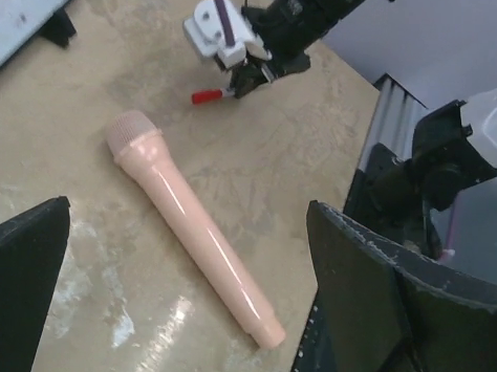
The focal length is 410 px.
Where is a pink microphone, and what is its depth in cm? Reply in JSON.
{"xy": [136, 144], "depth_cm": 34.4}
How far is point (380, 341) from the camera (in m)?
0.09
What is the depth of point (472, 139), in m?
0.39
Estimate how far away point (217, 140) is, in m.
0.45
